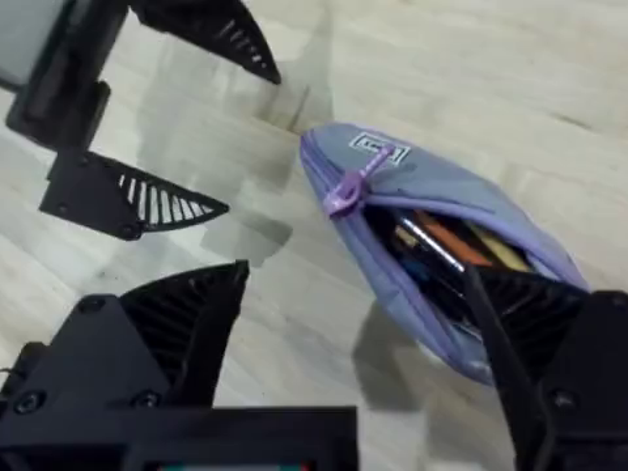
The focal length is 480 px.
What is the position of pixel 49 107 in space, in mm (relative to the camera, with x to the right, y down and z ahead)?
(-144, -70, 273)

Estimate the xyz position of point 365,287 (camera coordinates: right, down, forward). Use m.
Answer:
(0.041, 0.040, 0.372)

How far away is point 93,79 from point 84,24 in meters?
0.033

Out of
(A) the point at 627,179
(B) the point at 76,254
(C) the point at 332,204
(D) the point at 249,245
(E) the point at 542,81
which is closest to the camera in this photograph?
(C) the point at 332,204

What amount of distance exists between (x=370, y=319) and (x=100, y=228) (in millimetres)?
197

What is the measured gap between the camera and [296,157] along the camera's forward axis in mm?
418

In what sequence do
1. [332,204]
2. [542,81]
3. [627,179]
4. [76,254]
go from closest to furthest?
[332,204] → [627,179] → [542,81] → [76,254]

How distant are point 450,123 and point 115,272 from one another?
33.8 cm

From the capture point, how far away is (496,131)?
35.2cm

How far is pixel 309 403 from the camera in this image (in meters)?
0.374

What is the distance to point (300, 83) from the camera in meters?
0.431

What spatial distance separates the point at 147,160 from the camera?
485 millimetres

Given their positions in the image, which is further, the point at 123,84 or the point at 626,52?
the point at 123,84

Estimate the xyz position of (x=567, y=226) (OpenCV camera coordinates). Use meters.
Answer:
(0.176, -0.006, 0.321)

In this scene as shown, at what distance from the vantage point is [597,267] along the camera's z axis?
1.013 ft

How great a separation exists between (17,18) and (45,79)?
0.102 ft

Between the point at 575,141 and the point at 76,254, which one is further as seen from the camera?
the point at 76,254

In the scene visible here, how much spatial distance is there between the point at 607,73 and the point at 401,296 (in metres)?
0.227

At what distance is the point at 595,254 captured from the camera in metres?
0.310

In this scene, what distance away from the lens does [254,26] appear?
0.317m

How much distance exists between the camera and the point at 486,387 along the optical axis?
0.325 meters

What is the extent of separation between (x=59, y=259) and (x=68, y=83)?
0.280 meters

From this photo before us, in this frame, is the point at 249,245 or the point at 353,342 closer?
the point at 353,342
